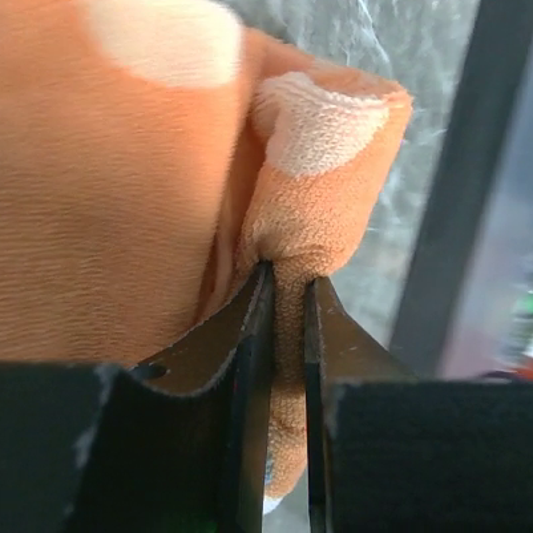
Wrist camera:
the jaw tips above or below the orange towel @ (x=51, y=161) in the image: below
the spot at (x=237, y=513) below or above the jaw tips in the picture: below
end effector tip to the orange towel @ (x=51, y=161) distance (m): 0.075
